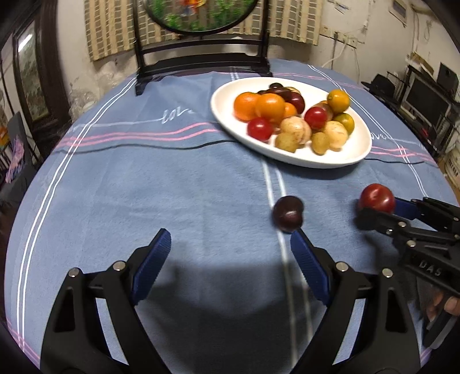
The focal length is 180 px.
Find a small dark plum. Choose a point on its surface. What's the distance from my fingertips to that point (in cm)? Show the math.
Where the fingertips would meet: pixel (229, 228), depth ~ 13.1 cm
Small dark plum: pixel (288, 213), depth ~ 13.6 cm
Ahead = object depth - fingertip depth = 13.6 - 13.1 = 0.5 cm
Right of the fingertips ~ 4.7 cm
Down from the fingertips ~ -1.0 cm
Total distance = sqrt(ahead**2 + right**2 + down**2) = sqrt(0.5**2 + 4.7**2 + (-1.0)**2) = 4.8 cm
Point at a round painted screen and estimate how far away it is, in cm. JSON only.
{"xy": [201, 60], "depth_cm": 39.1}
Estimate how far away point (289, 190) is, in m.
0.17
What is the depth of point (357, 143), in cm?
21.3
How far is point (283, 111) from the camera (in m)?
0.20
